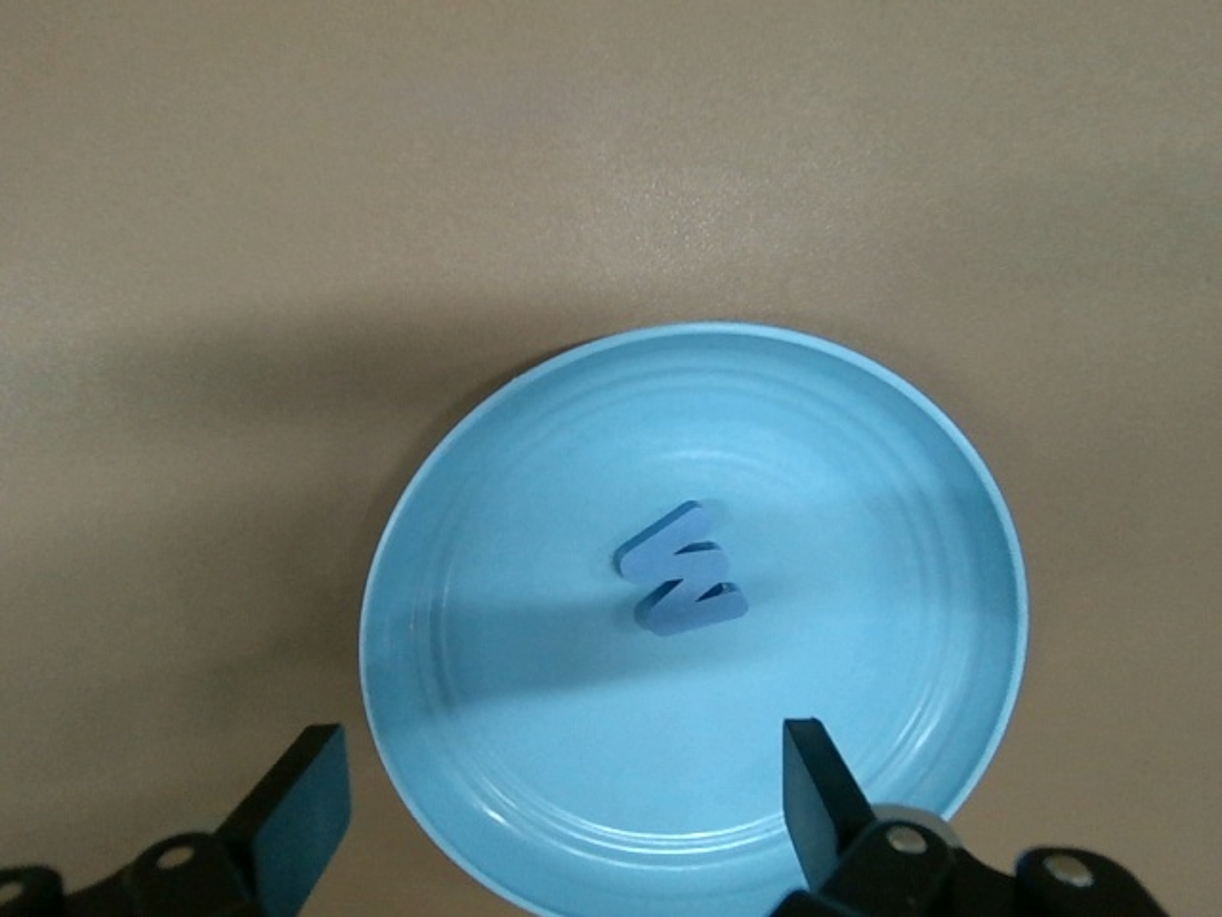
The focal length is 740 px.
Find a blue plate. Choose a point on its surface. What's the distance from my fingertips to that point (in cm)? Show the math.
Where the fingertips would meet: at (566, 730), depth ≈ 16.4 cm
Blue plate: at (583, 753), depth ≈ 24.3 cm
Forward = object depth − fingertip depth = 24.3 − 16.4 = 7.9 cm
Right of the fingertips ≈ 0.0 cm
Down from the fingertips ≈ 3.6 cm
Distance = √(forward² + right² + down²) = √(7.9² + 0.0² + 3.6²) = 8.7 cm
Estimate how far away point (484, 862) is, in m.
0.23
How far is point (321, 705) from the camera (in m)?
0.24
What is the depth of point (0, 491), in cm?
21.8
